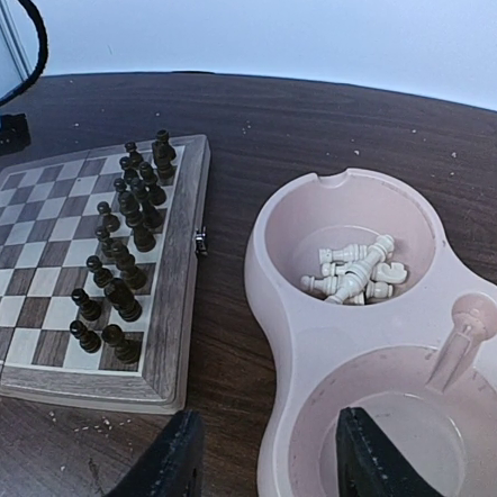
Robot, how far are your fingertips from the pawn @ (90, 342)? Roughly is fine. Tell me briefly. Around 189 millimeters, I'd say.
Are my fingertips within 200 millimeters of the pink double bowl @ (422, 357)? Answer yes or no. Yes.
Measure the sideways offset of the board @ (17, 350) from the jaws. Roughly is fine. Answer in a sentence. It's 193 millimeters left.
Teleop check — nudging the hand 300 millimeters forward, would it still be short of the board @ (17, 350)? Answer yes or no. No.
